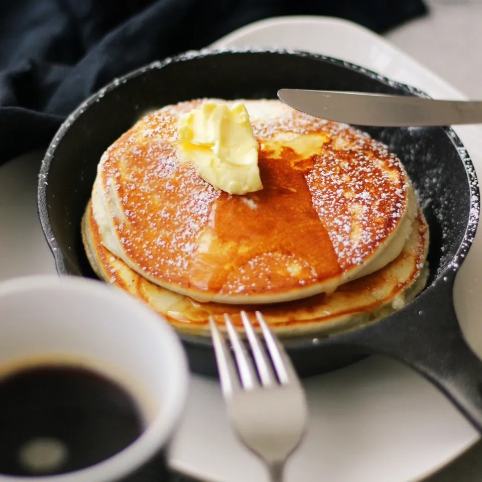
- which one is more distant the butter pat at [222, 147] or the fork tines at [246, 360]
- The butter pat is the farther one.
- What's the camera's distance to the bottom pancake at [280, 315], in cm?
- Looks like 33.5 cm.
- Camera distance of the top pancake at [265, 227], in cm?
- Estimated at 34.7 cm.
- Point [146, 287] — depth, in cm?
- I'd estimate 34.8 cm.
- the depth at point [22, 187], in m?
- 0.420 m.
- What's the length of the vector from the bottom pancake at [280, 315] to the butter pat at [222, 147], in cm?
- 7.1 cm or so.
